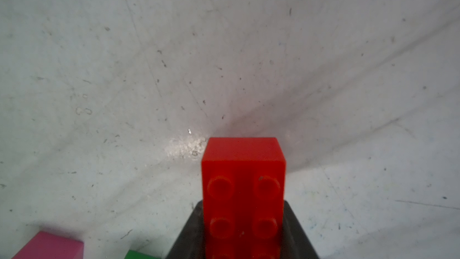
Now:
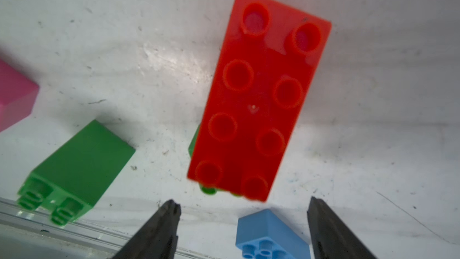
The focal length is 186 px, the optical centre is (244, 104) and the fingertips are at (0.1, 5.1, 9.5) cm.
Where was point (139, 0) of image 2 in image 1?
[128, 151]
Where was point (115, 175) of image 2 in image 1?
out of view
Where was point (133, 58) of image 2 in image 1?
[138, 189]
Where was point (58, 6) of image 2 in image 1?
[81, 180]
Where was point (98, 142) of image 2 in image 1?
out of view
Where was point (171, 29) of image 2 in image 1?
[156, 158]
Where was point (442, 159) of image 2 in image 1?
[424, 143]
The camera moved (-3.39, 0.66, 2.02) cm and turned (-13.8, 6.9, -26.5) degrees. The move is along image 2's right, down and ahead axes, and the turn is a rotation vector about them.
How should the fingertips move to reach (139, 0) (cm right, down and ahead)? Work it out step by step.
Match in image 1: (128, 151)
Lens distortion: small
Without the rotation = (128, 151) rotated by (13.8, -6.9, 26.5) degrees = (95, 42)
Parallax in x = 95 − 139 = -44 px
Pixels from centre = 95 − 244 = -149 px
Depth = (focal length × move right − pixels from centre × move ahead) ÷ parallax = (186 × (-3.39) − (-149) × 2.02) ÷ (-44) = (-630.54 − (-300.98)) ÷ (-44) = -329.56 ÷ (-44) = 7.5 cm
Right of the camera ≈ -4.2 cm
Down from the camera ≈ -3.9 cm
From the fingertips = (right, down, depth) − fingertips = (-4.2, -3.9, 7.5) − (0.1, 5.1, 9.5) = (-4.3, -9.0, -2.0) cm
Would closing now pinch that exact spot? no
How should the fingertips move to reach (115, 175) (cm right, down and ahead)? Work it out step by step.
Match in image 1: out of view, so can't triangulate
Estimated depth ≈ 11.0 cm
Right of the camera ≈ -7.6 cm
Down from the camera ≈ 3.9 cm
From the fingertips = (right, down, depth) − fingertips = (-7.6, 3.9, 11.0) − (0.1, 5.1, 9.5) = (-7.7, -1.2, 1.5) cm
Would closing now pinch that exact spot? no
